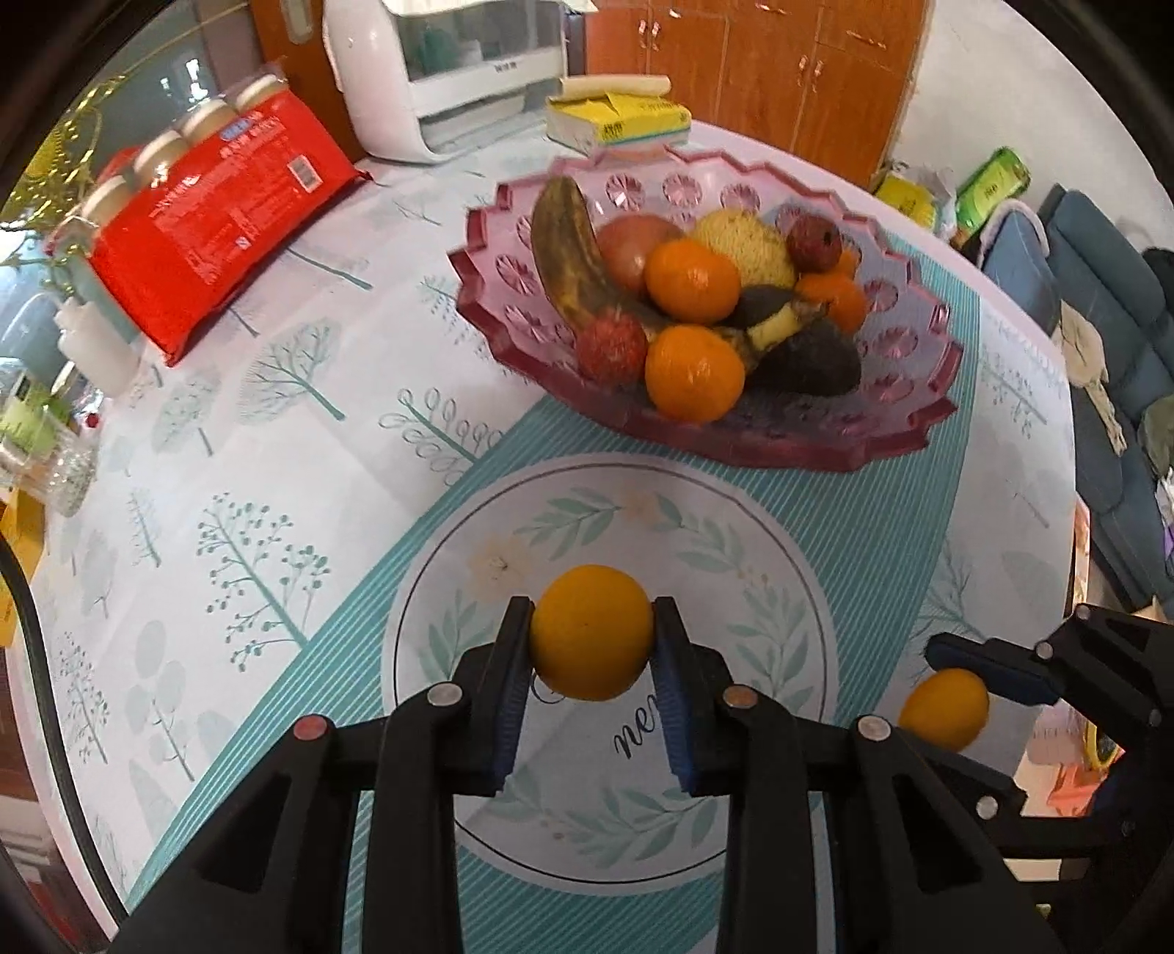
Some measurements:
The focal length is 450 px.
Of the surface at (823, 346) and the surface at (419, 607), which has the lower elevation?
surface at (419, 607)
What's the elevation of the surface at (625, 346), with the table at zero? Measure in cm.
5.9
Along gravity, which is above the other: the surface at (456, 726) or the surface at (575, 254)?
surface at (456, 726)
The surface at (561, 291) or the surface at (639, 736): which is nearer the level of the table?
surface at (639, 736)
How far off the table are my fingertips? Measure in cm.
6.0
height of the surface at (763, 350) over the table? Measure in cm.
5.0
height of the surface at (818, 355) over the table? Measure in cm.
5.4
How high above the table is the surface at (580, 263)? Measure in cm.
6.5
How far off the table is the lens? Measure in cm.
19.3
